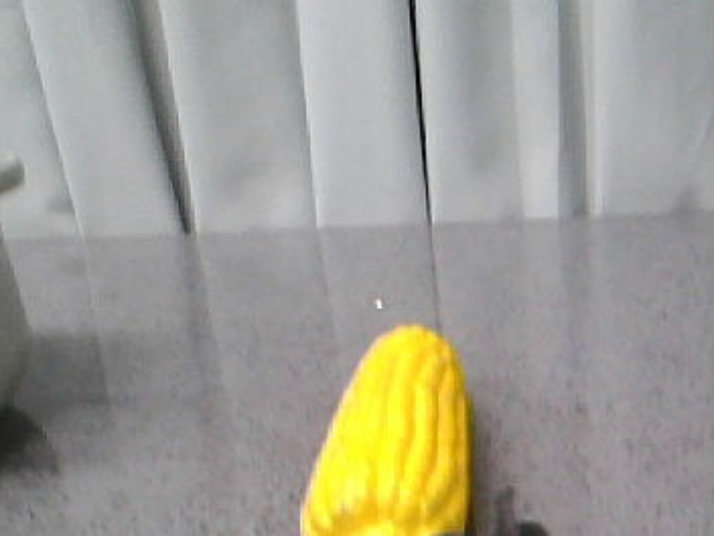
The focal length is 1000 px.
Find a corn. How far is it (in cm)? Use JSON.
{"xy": [392, 467], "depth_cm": 30.4}
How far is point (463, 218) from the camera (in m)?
0.786
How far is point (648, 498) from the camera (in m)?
0.365
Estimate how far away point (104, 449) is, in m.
0.435
